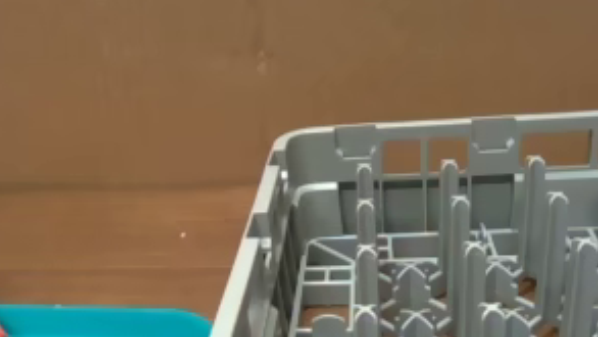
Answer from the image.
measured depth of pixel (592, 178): 45.9 centimetres.
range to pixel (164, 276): 50.4 centimetres.
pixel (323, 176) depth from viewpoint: 48.1 centimetres.
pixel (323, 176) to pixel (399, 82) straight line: 15.7 centimetres.
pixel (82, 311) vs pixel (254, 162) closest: Pixel (82, 311).
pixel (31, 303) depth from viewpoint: 48.5 centimetres.
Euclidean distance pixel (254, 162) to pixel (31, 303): 24.8 centimetres.
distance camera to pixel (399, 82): 59.5 centimetres.
